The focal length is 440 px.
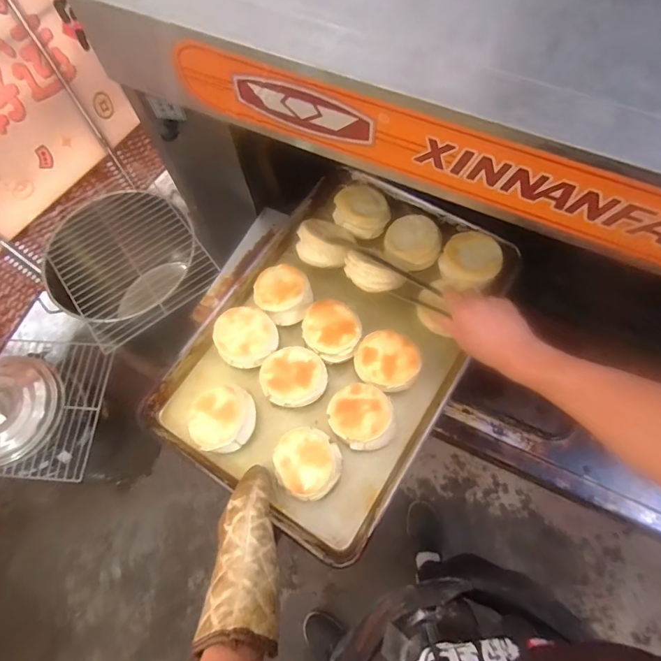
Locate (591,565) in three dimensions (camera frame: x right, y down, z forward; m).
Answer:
(0.854, 0.770, 1.440)

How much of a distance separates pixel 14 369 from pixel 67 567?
0.81 meters

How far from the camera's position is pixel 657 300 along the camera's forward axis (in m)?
0.76

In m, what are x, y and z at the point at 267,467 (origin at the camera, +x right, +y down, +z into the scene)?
(-0.099, 0.217, 0.697)

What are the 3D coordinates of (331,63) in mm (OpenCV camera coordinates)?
(1, -280, 462)

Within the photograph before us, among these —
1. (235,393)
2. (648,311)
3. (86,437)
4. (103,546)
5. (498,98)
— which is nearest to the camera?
(498,98)

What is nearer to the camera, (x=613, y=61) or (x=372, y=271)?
(x=613, y=61)

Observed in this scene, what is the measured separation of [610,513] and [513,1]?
2.318 ft

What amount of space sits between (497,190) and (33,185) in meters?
1.68

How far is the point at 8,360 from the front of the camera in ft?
4.14

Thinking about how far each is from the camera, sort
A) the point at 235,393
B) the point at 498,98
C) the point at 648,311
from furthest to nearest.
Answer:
1. the point at 648,311
2. the point at 235,393
3. the point at 498,98

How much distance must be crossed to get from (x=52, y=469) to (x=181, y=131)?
3.580ft

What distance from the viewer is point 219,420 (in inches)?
26.07

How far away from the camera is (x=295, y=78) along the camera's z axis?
0.48 meters

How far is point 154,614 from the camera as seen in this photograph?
143.5cm

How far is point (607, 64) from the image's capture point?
0.44m

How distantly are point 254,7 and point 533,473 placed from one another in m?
0.73

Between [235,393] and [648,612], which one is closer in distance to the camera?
[235,393]

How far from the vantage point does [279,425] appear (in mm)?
729

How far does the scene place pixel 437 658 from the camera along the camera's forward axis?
390 millimetres

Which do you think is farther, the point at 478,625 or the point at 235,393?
the point at 235,393

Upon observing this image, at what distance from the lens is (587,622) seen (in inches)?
52.87

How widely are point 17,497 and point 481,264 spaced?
68.21 inches
